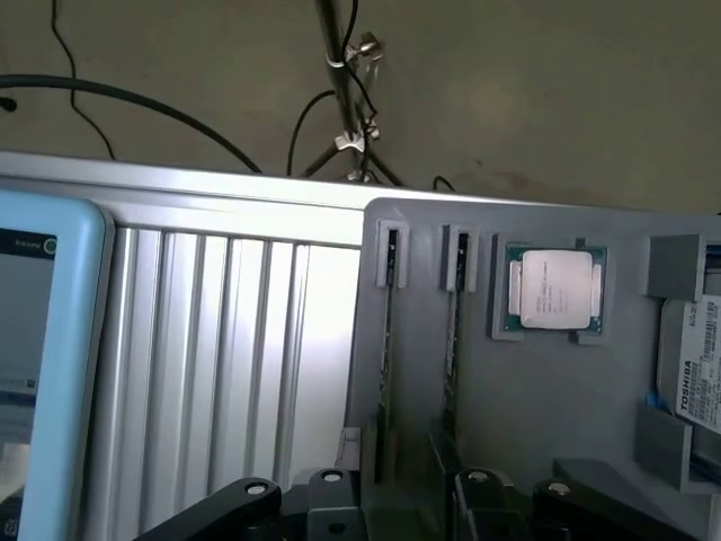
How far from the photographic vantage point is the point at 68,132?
111.8cm

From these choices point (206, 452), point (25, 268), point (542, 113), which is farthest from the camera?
point (542, 113)

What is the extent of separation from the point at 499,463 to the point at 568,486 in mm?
175

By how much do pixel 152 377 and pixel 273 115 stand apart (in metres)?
0.97

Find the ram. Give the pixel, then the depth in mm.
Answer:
[388, 362], 252 mm

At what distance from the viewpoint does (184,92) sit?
1.11 m

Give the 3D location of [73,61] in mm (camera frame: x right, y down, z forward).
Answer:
(-729, -547, 1118)

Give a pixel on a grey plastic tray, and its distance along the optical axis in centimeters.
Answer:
(542,417), 25.1 centimeters

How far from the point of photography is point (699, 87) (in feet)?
3.60

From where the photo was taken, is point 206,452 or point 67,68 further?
point 67,68

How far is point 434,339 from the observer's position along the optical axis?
0.25 meters

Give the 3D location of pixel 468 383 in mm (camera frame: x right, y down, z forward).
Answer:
(62, 61, 251)

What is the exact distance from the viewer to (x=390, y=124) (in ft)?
3.61

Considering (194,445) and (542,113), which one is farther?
(542,113)

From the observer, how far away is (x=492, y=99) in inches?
43.33

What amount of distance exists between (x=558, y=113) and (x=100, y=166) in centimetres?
111.5

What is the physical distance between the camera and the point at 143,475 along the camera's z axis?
0.26 m

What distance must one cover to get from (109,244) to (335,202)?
0.419 feet

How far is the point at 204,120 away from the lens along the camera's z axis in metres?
1.11
